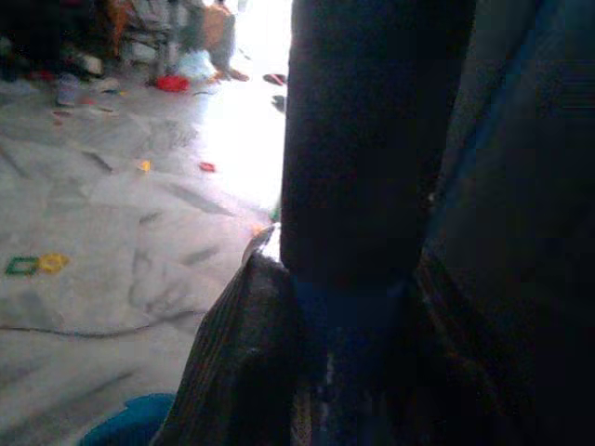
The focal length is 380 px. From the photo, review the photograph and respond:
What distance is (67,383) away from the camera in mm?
854

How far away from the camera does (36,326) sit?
0.943 meters

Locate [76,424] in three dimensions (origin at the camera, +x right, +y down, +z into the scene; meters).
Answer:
(-0.463, 0.433, 0.797)

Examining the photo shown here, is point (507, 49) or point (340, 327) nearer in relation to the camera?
point (340, 327)

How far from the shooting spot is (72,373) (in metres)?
0.874

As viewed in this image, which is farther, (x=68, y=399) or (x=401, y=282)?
(x=68, y=399)

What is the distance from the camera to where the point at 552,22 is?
1.166ft

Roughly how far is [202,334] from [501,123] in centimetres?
43.1

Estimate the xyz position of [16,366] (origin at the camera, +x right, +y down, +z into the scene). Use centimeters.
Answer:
(-63.5, 33.6, 86.1)

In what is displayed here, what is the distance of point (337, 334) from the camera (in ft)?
0.219

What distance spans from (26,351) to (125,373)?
0.234 metres

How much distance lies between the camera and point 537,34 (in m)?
0.363

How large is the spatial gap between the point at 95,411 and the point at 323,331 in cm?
96.3

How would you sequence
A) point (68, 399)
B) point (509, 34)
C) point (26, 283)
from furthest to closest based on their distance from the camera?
point (26, 283), point (68, 399), point (509, 34)

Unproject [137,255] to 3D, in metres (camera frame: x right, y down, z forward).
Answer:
(-0.521, 0.124, 1.233)

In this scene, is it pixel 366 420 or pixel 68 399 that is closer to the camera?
pixel 366 420

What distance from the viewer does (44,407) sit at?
2.657 ft

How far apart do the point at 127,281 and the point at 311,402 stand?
1185mm

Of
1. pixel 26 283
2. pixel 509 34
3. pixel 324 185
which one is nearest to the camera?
pixel 324 185

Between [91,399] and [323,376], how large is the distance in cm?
97.0

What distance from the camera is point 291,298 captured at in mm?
65

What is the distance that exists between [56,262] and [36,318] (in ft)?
0.715

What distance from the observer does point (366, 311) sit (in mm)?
64
